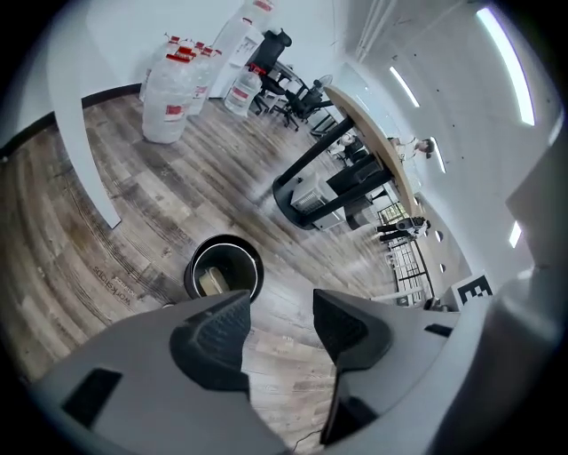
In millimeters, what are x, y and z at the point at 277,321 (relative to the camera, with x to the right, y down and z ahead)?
(-40, 540, 678)

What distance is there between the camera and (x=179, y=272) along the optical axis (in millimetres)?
480

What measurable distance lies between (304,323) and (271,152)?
5.390 ft

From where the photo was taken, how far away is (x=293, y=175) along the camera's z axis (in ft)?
3.807

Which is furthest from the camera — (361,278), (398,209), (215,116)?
(398,209)

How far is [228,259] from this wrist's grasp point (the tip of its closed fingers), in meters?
0.438

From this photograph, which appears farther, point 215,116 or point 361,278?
point 361,278

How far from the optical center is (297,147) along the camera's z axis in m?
2.105

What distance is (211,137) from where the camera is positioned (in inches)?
35.89

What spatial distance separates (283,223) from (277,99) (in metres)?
2.463

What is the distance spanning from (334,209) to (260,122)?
167.2cm

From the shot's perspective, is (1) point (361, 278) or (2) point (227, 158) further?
(1) point (361, 278)

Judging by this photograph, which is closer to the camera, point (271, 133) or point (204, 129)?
point (204, 129)

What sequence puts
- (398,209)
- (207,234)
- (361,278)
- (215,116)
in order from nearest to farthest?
(207,234) → (215,116) → (361,278) → (398,209)

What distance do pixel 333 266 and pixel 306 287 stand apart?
0.486 meters

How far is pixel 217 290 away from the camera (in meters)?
0.389

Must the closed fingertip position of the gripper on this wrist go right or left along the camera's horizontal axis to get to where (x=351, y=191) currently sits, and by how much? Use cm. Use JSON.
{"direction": "right", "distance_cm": 45.4}

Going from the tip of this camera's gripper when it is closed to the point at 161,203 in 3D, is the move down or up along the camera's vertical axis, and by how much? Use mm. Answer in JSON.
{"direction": "up", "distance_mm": 165}

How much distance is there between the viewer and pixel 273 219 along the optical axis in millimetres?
998

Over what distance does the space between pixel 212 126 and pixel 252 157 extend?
47.0 cm

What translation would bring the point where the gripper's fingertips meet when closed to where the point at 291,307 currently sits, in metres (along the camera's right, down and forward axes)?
(0.036, 0.457, 0.670)

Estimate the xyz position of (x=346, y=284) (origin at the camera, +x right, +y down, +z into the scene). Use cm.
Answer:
(67.3, 64.0, 133.5)

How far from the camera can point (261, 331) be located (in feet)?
1.951

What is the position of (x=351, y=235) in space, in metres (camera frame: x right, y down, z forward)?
(1.059, 0.145, 2.037)

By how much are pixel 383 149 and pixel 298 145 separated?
2094 mm

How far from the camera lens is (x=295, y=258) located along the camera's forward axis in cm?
98.1

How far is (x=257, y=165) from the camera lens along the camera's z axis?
1152mm
